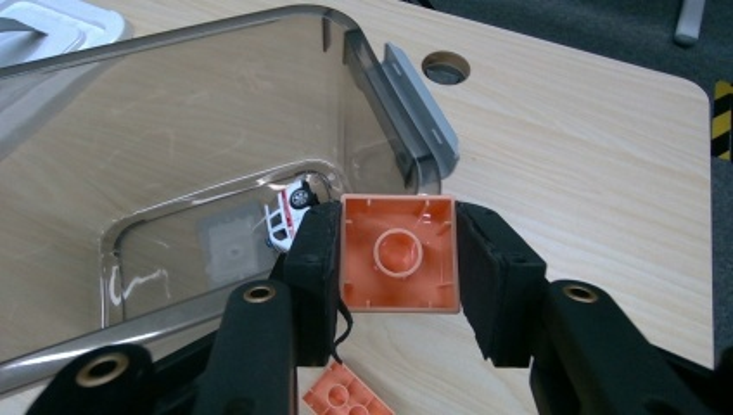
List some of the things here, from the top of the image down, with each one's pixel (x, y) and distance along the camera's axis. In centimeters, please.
clear plastic bin: [137, 177], 28.5 cm
white toy car: [284, 217], 25.5 cm

